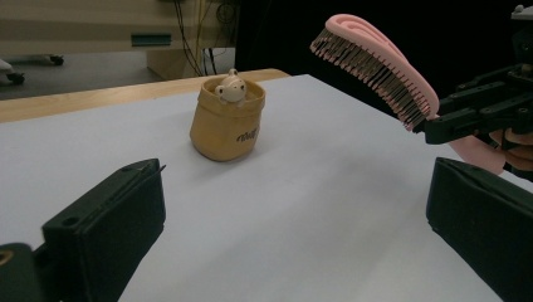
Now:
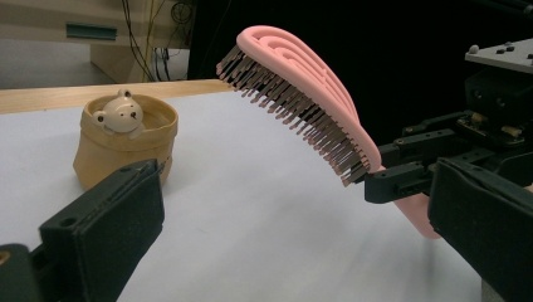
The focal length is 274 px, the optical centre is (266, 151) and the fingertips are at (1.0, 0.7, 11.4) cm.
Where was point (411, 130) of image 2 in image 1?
[464, 86]
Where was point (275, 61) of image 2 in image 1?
[357, 35]
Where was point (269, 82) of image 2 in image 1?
[349, 53]
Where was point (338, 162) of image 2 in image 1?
[403, 109]
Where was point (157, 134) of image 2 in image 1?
[255, 103]
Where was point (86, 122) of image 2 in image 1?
[203, 97]
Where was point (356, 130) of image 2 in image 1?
[419, 80]
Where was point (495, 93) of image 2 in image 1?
out of view
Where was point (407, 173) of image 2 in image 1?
[461, 116]
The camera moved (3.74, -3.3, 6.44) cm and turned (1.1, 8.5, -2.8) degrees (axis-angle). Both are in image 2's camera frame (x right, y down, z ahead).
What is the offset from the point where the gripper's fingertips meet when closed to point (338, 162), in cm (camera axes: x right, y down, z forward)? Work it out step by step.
In image 1: (403, 109)
Lens distortion: small
Without the rotation = (403, 109) rotated by (-1.1, -8.5, 2.8) degrees = (357, 122)
Shift in y = 122 − 162 = -40 px
Pixels from centre = 122 − 151 = -29 px
Depth = (focal length × move down − pixels from centre × move ahead) / shift = (274 × (-3.3) − (-29) × 6.44) / (-40) = (-904.2 − (-186.76)) / (-40) = -717.44 / (-40) = 17.9 cm
Right of the camera = (x − centre x) × depth / focal length = (338 − 266) × 17.9 / 274 = 4.7 cm
Down from the camera = (y − centre y) × depth / focal length = (162 − 151) × 17.9 / 274 = 0.7 cm
From the fingertips = (right, down, depth) − fingertips = (4.7, 0.7, 17.9) − (1.0, 0.7, 11.4) = (3.7, 0.0, 6.5) cm
Is that point where the fingertips would close? no
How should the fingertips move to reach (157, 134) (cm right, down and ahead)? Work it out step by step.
In image 1: (255, 103)
Lens distortion: small
Without the rotation = (255, 103) rotated by (-1.1, -8.5, 2.8) degrees = (216, 106)
Shift in x = 216 − 157 = 59 px
Pixels from centre = 216 − 266 = -50 px
Depth = (focal length × move right − pixels from centre × move ahead) / shift = (274 × 3.74 − (-50) × 6.44) / 59 = (1024.76 − (-322)) / 59 = 1346.76 / 59 = 22.8 cm
Right of the camera = (x − centre x) × depth / focal length = (157 − 266) × 22.8 / 274 = -9.1 cm
Down from the camera = (y − centre y) × depth / focal length = (134 − 151) × 22.8 / 274 = -1.4 cm
From the fingertips = (right, down, depth) − fingertips = (-9.1, -1.4, 22.8) − (1.0, 0.7, 11.4) = (-10.1, -2.1, 11.4) cm
Is that point where the fingertips would close? no
